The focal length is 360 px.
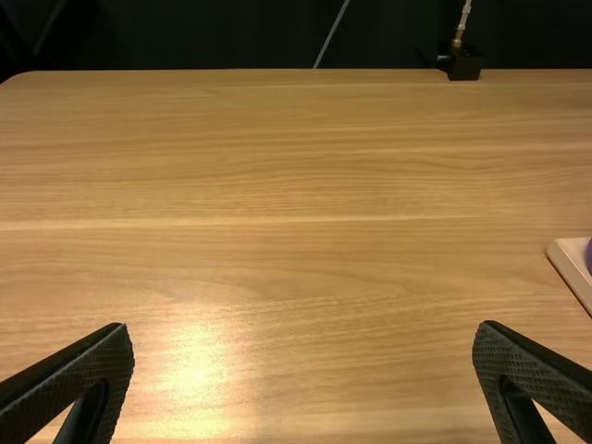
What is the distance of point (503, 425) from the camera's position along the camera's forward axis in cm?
7.1

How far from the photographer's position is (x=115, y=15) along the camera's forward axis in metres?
0.526

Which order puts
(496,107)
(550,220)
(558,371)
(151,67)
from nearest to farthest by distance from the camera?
(558,371)
(550,220)
(496,107)
(151,67)

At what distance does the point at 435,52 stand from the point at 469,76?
70 millimetres

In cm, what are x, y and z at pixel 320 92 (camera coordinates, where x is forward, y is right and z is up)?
(50.6, 3.0, 17.8)

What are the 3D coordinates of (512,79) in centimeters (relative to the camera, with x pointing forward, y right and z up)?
(55.8, 33.3, 22.0)

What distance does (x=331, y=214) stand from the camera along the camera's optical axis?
31.8cm

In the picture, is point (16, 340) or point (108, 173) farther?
point (108, 173)

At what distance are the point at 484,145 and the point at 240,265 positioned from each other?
0.311 m

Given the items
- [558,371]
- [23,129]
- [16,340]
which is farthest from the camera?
[23,129]

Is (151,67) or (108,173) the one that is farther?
(151,67)

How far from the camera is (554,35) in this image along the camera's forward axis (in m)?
0.589

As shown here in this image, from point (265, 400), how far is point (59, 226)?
0.758ft

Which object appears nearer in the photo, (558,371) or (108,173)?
(558,371)

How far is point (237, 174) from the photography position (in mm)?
361

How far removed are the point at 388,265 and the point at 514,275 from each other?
9.5 cm

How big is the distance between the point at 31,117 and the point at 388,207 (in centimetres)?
44.5

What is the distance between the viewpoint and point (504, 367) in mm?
70

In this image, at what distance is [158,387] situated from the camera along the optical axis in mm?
206

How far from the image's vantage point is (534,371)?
6.5cm

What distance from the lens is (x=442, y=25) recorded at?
0.557 meters

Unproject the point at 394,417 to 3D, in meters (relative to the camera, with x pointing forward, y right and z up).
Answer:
(0.195, 0.052, -0.107)

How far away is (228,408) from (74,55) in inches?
23.58
